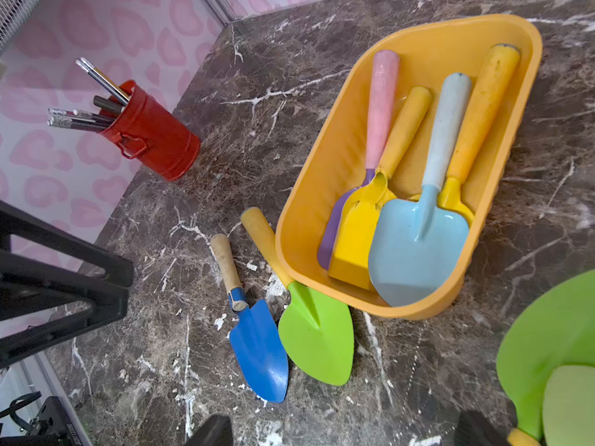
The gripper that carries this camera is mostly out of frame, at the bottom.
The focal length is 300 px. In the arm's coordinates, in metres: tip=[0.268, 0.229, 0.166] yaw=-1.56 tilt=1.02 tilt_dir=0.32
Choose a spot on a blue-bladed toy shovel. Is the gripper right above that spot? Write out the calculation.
Blue-bladed toy shovel: at (261, 355)
Going straight down, the gripper lands at: (435, 432)
Offset right in the image ≈ -0.159 m
Offset up in the image ≈ 0.062 m
Image right, in the arm's axes = (cos(yaw), sin(yaw)) = (cos(-1.56), sin(-1.56)) = (0.011, -1.000)
Image up, in the arm's axes = (-sin(yaw), cos(yaw)) = (1.000, 0.011)
Move = offset right · image right + offset up · image up = -0.159 · (0.011, -1.000) + 0.062 · (1.000, 0.011) = (0.060, 0.160) m
New position = tip + move = (0.268, 0.229) + (0.060, 0.160) = (0.328, 0.389) m
Length of the move = √(0.060² + 0.160²) = 0.171 m
Lined up (within 0.02 m)? 0.171 ≥ 0.02, so no
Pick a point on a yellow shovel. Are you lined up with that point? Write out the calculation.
Yellow shovel: at (348, 265)
Going straight down, the gripper lands at: (435, 432)
Offset right in the image ≈ -0.058 m
Offset up in the image ≈ 0.128 m
Image right, in the arm's axes = (cos(yaw), sin(yaw)) = (cos(-1.56), sin(-1.56)) = (0.011, -1.000)
Image up, in the arm's axes = (-sin(yaw), cos(yaw)) = (1.000, 0.011)
Move = offset right · image right + offset up · image up = -0.058 · (0.011, -1.000) + 0.128 · (1.000, 0.011) = (0.127, 0.059) m
New position = tip + move = (0.268, 0.229) + (0.127, 0.059) = (0.395, 0.288) m
Length of the move = √(0.127² + 0.059²) = 0.140 m
Lined up (within 0.02 m)? 0.140 ≥ 0.02, so no
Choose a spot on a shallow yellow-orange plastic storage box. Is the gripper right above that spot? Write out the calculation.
Shallow yellow-orange plastic storage box: at (438, 49)
Going straight down, the gripper lands at: (435, 432)
Offset right in the image ≈ 0.055 m
Offset up in the image ≈ 0.294 m
Image right, in the arm's axes = (cos(yaw), sin(yaw)) = (cos(-1.56), sin(-1.56)) = (0.011, -1.000)
Image up, in the arm's axes = (-sin(yaw), cos(yaw)) = (1.000, 0.011)
Move = offset right · image right + offset up · image up = 0.055 · (0.011, -1.000) + 0.294 · (1.000, 0.011) = (0.295, -0.052) m
New position = tip + move = (0.268, 0.229) + (0.295, -0.052) = (0.563, 0.177) m
Length of the move = √(0.295² + (-0.052)²) = 0.300 m
Lined up (within 0.02 m)? 0.300 ≥ 0.02, so no
